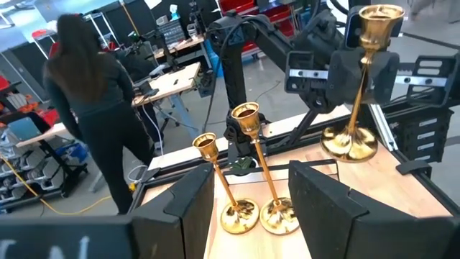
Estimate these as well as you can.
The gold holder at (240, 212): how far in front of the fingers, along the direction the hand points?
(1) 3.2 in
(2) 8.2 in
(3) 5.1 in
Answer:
2
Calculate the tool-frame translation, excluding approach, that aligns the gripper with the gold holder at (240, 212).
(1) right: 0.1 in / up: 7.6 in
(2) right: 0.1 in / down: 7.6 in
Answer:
2
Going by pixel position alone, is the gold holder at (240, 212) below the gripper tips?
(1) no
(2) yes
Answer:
2
